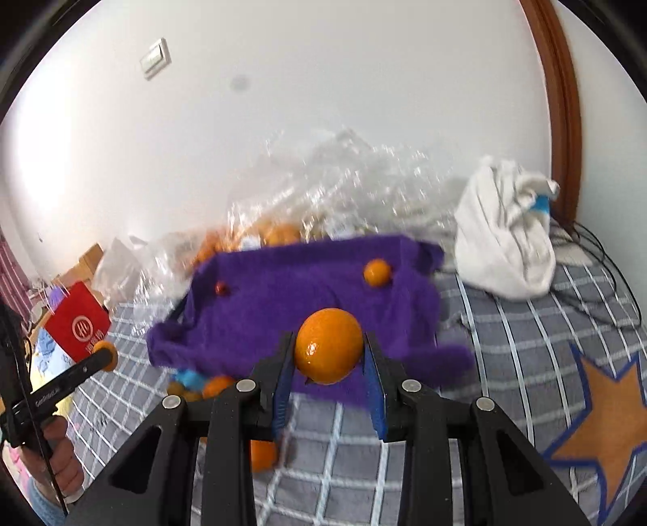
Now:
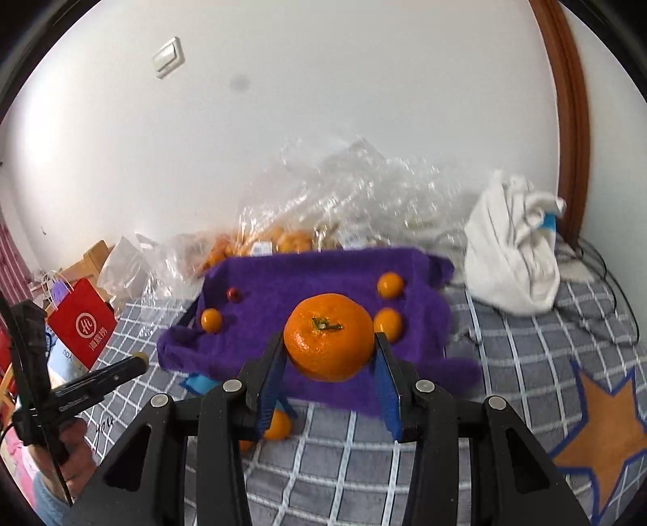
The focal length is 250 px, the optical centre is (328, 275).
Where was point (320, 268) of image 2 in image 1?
[307, 258]
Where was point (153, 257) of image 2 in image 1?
[144, 256]
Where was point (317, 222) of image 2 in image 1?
[305, 213]
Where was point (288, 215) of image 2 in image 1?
[275, 208]
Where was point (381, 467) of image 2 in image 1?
[369, 462]
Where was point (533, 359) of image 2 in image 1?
[531, 344]
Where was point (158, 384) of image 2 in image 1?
[148, 381]
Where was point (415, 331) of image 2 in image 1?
[402, 317]
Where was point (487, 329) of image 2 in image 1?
[480, 315]
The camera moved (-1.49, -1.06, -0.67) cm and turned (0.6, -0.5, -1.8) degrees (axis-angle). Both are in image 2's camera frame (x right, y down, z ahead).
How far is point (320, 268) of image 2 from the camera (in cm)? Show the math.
Same point in image 1: (307, 258)
Lens distortion: small
Corrected for the turn = (307, 258) rotated by (-0.6, 0.5, 1.8) degrees = (310, 260)
Shift in x = 310 - 320 = -10 px
Pixels from centre = 310 - 328 = -18 px
Depth = (focal length * move right - pixels from centre * move ahead) / shift = (250 * (-1.49) - (-18) * (-0.67)) / (-10) = (-372.5 - 12.06) / (-10) = -384.56 / (-10) = 38.5 cm
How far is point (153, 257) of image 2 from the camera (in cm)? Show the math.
Same point in image 1: (144, 256)
Lens distortion: too large to triangulate
Depth ≈ 43.1 cm
